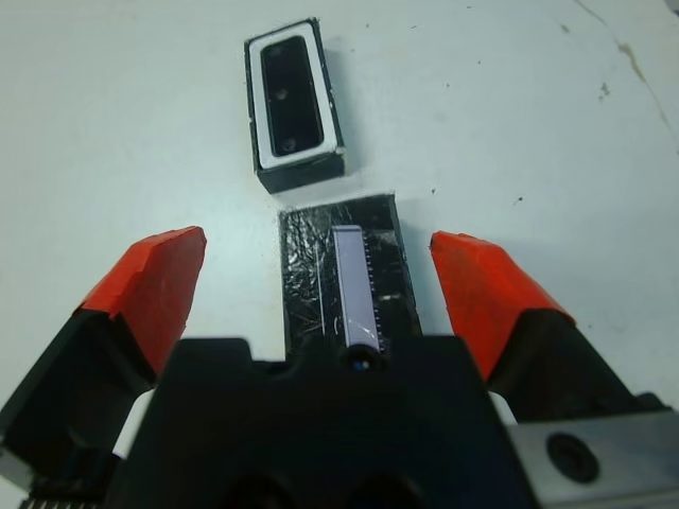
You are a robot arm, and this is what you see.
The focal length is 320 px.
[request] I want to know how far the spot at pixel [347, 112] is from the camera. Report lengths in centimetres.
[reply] 18.9 cm
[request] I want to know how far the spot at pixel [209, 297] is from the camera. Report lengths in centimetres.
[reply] 17.5 cm
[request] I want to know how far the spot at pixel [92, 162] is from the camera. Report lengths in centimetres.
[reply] 23.8 cm
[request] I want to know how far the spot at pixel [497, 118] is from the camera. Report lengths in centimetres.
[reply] 16.2 cm
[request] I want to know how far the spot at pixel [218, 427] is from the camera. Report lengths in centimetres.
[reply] 4.7 cm
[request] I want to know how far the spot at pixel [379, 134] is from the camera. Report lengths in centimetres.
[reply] 17.9 cm
